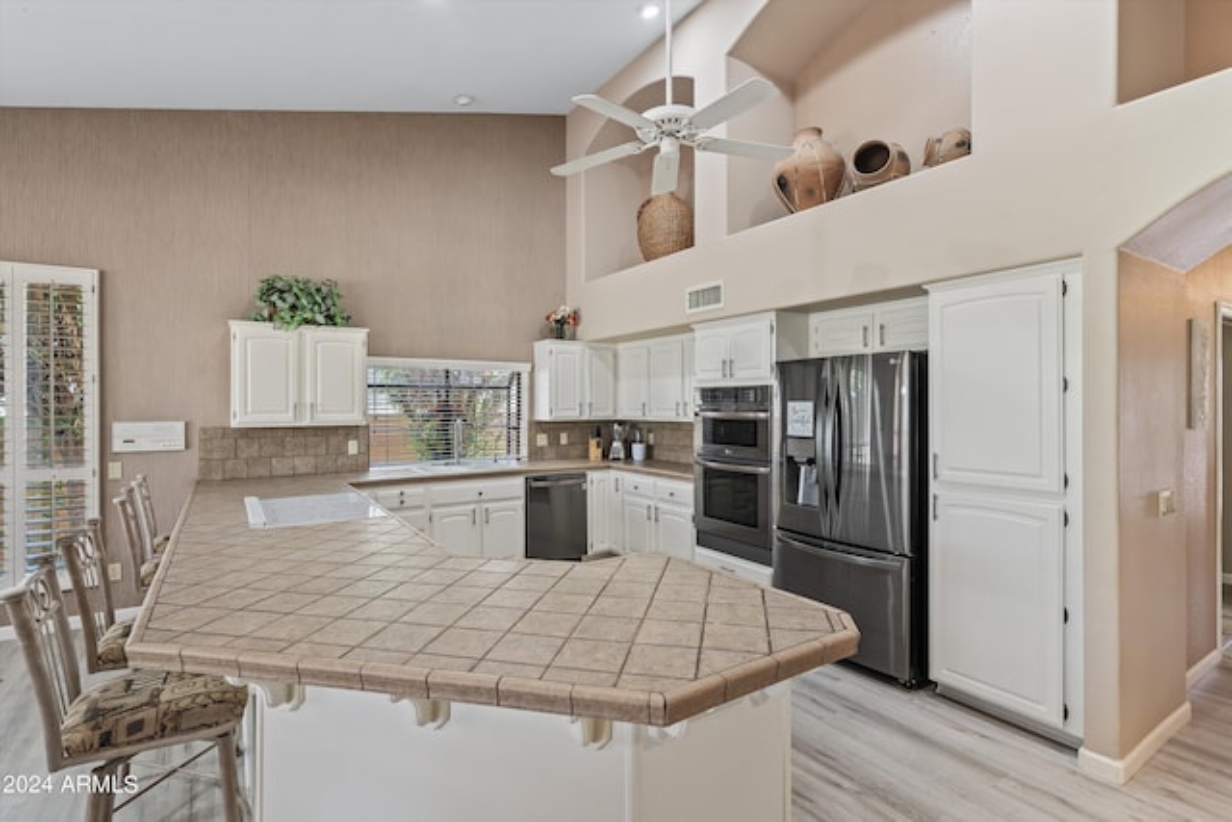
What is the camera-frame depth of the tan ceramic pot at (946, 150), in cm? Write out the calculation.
Edge pixels: (923, 155), (971, 138)
Physical size across the view ≈ 25.5 cm
Size in pixels = √((971 − 923)² + (155 − 138)²) = 51 px
Focal length ≈ 640 px
Depth = focal length × physical size ÷ size in pixels = 640 × 25.5 ÷ 51 = 320.0 cm
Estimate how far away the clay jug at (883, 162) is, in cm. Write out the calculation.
Edge pixels: (848, 172), (907, 153)
Physical size across the view ≈ 35.1 cm
Size in pixels = √((907 − 848)² + (172 − 153)²) = 62 px
Depth = focal length × physical size ÷ size in pixels = 640 × 35.1 ÷ 62 = 362.3 cm
